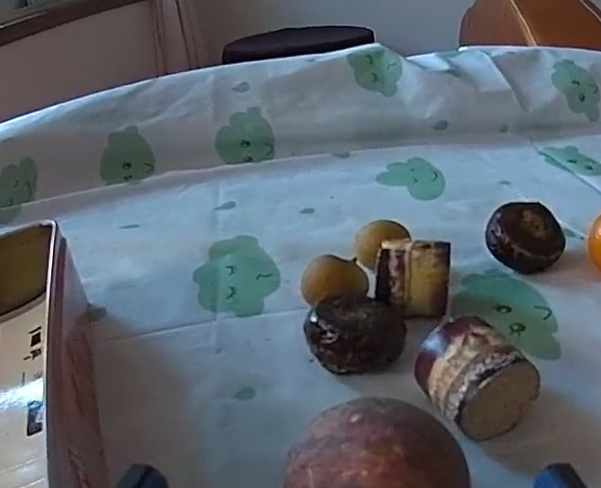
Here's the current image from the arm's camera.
Q: What's the z-distance of the spot at pixel (306,61) from the camera?
A. 32.5 inches
B. 59.8 inches
C. 17.7 inches
A: C. 17.7 inches
Q: Determine the distance from the spot at pixel (228,346) to the spot at pixel (593,131).
A. 14.4 inches
B. 25.6 inches
A: A. 14.4 inches
Q: Report the depth value at the spot at pixel (103,110).
A. 16.7 inches
B. 62.7 inches
C. 8.6 inches
D. 32.3 inches
A: A. 16.7 inches
Q: How far away from the viewer does the spot at pixel (228,346) sit?
A. 13.0 inches
B. 18.7 inches
C. 9.0 inches
D. 6.2 inches
A: C. 9.0 inches
